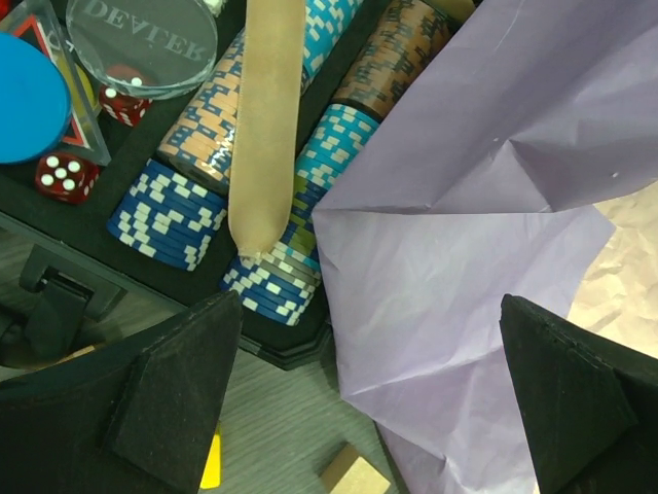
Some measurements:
Operator: If someone blew on the blue disc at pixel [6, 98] from the side facing the middle of the photo, which way would it drift in the image, right or left?
Robot: left
Operator: Explaining to a person looking back at the camera: is the blue disc on their right or left relative to the wooden block at pixel [349, 472]?
Robot: right
Operator: Suppose the wrist-camera picture is spun 180 degrees. Of the wooden block at pixel [349, 472] or the blue disc, which ends up closer to the image's top?
Robot: the wooden block
